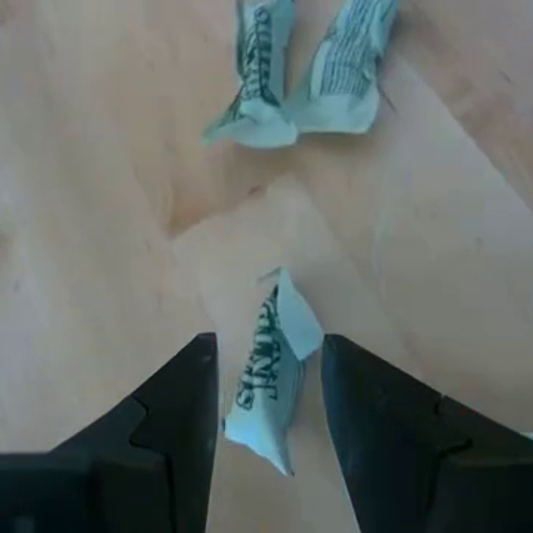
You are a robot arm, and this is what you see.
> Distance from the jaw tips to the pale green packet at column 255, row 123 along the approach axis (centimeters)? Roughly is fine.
5 centimeters
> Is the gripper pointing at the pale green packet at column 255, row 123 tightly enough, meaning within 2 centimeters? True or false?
False
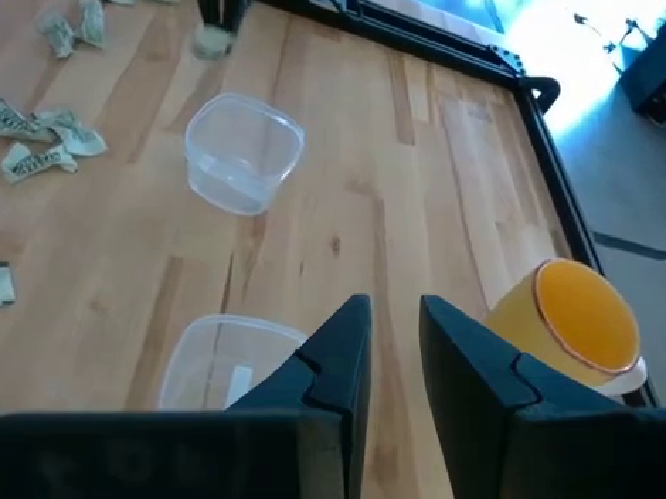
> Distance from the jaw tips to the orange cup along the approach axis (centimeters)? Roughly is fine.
20 centimeters
